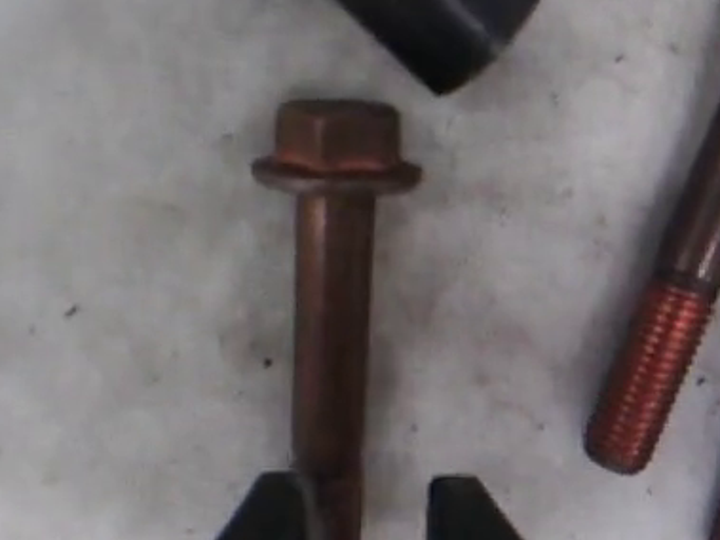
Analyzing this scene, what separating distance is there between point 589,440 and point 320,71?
0.06 meters

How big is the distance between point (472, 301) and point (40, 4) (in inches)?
2.60

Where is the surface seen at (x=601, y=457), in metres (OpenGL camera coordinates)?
(0.034, -0.026, -0.131)

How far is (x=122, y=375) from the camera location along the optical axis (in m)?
0.12

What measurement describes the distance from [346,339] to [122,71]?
0.04m

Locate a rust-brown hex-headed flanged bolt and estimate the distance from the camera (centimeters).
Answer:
[333,333], 11.7 centimeters

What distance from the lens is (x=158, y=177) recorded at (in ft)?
0.39

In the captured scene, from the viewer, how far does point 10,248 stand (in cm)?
11.6

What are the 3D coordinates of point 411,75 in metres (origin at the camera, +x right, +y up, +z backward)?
(0.007, 0.025, -0.120)

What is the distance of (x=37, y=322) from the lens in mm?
119

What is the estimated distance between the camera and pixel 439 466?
5.23 inches

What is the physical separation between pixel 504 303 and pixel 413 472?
2.7cm

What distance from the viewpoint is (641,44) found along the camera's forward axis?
0.12 meters

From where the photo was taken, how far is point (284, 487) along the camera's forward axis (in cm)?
10.8

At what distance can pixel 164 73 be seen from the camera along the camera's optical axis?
11.5 centimetres
